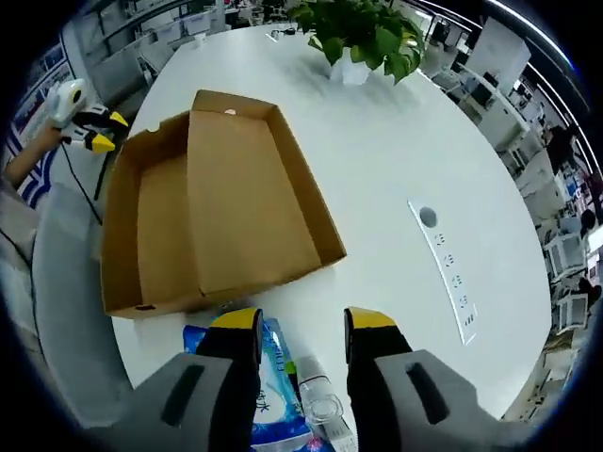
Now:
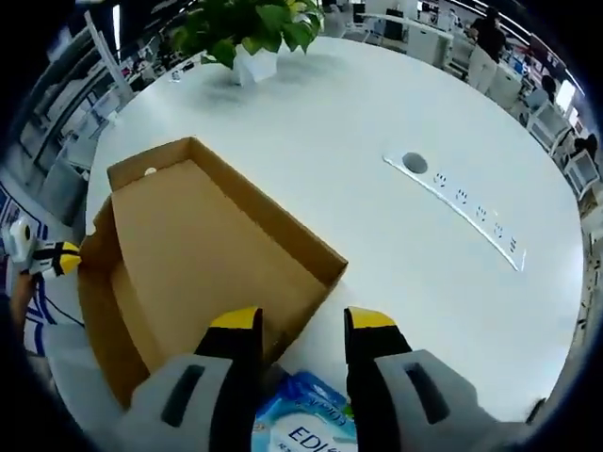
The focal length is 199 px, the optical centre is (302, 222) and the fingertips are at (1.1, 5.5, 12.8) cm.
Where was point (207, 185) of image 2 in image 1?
[271, 148]
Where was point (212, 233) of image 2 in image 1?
[262, 186]
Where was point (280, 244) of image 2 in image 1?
[306, 219]
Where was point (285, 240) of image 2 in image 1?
[311, 219]
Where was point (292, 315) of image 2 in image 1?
[290, 271]
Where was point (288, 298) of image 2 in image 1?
[294, 259]
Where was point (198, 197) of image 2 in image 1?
[261, 154]
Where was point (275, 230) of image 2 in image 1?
[307, 208]
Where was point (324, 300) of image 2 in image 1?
[314, 271]
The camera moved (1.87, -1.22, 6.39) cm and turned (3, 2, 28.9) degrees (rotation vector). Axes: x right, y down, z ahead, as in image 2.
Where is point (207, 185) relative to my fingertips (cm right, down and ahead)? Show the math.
Same point in image 1: (271, 148)
Lens distortion: too large to triangulate
Depth by eye ≈ 25.1 cm
Right of the camera ≈ -13.2 cm
Down from the camera ≈ -5.1 cm
From the fingertips = (right, down, depth) - fingertips = (-13.2, -5.1, 25.1) - (1.1, 5.5, 12.8) = (-14.3, -10.6, 12.3) cm
Would the fingertips close on that exact spot? no
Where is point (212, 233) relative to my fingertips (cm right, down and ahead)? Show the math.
Same point in image 1: (262, 186)
Lens distortion: too large to triangulate
Depth by eye ≈ 20.5 cm
Right of the camera ≈ -10.0 cm
Down from the camera ≈ 1.1 cm
From the fingertips = (right, down, depth) - fingertips = (-10.0, 1.1, 20.5) - (1.1, 5.5, 12.8) = (-11.1, -4.4, 7.7) cm
Would the fingertips close on that exact spot? no
